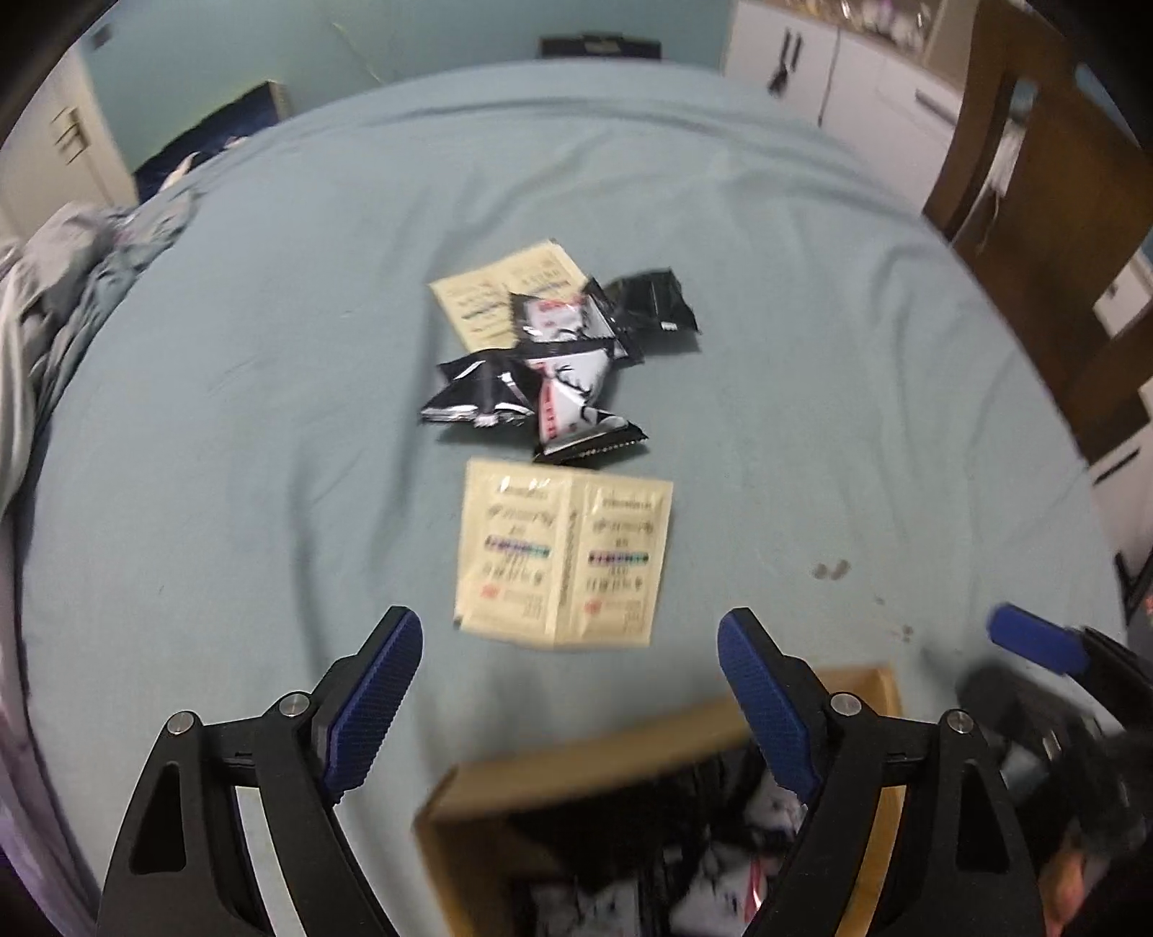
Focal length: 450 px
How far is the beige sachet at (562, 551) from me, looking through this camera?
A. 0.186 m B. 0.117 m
A
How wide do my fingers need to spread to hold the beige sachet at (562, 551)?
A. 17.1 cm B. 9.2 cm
B
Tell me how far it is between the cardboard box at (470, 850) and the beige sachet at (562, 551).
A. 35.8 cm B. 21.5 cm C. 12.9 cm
C
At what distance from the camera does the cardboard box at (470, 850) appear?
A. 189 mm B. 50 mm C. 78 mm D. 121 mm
D
